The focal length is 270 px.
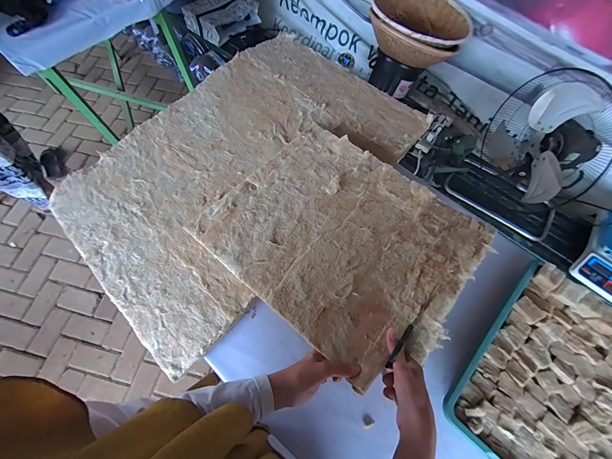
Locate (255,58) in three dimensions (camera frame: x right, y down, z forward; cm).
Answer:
(-14.4, -49.0, 77.9)

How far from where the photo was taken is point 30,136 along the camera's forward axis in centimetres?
160.4

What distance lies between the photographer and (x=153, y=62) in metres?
2.08

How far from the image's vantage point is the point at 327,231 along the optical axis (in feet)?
1.77

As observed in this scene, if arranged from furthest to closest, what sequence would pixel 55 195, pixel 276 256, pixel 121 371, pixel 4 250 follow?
pixel 4 250 → pixel 121 371 → pixel 55 195 → pixel 276 256

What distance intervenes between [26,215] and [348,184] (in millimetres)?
1708

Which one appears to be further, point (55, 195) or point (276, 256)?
point (55, 195)

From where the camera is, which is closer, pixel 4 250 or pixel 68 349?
pixel 68 349

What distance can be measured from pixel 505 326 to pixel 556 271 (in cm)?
13.7

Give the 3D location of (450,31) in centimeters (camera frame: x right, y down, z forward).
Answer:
(61.3, -83.8, 114.5)

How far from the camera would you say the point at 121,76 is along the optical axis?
2023mm

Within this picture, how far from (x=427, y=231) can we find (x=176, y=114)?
2.224 feet

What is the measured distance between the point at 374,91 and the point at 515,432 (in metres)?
0.78

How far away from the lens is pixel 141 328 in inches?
19.99

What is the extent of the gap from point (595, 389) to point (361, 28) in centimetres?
164.3

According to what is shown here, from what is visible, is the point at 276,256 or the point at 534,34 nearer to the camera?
the point at 276,256

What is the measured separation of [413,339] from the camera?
44.8 cm

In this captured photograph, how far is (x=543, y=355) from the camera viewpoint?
46.7 centimetres

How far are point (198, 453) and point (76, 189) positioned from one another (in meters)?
0.65

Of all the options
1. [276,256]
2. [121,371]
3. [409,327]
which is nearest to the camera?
[409,327]

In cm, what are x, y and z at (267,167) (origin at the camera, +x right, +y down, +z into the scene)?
(-8.5, -13.7, 59.8)

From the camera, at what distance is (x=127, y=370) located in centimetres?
115.4

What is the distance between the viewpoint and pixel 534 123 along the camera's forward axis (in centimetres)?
85.7
